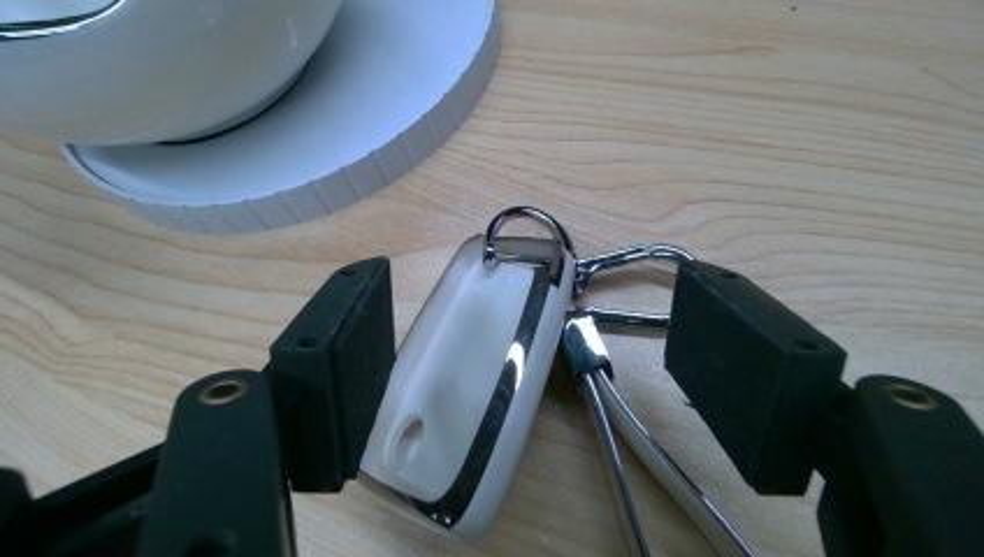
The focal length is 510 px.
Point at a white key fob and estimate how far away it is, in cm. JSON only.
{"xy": [456, 414], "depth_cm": 10.8}
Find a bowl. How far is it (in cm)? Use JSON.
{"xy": [128, 73], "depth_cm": 11.4}
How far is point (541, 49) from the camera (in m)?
0.184
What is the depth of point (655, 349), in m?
0.128
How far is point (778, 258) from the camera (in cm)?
13.5
